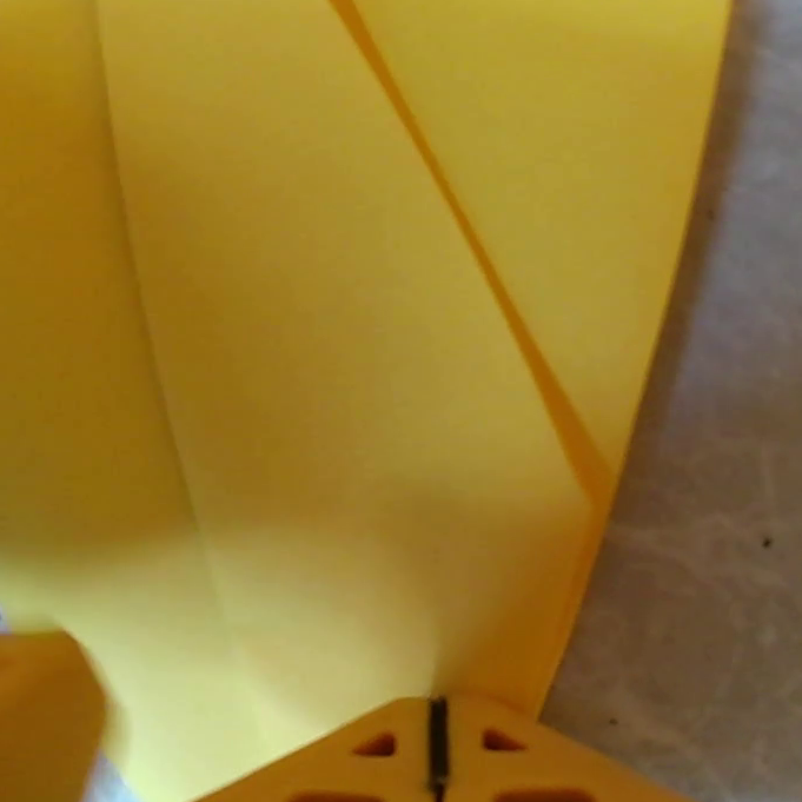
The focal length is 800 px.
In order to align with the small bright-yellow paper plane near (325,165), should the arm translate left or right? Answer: The small bright-yellow paper plane? left.
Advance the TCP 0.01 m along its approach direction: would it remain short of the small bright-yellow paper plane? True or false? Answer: True
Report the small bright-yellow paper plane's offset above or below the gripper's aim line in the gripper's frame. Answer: Approximately 0.060 m up.
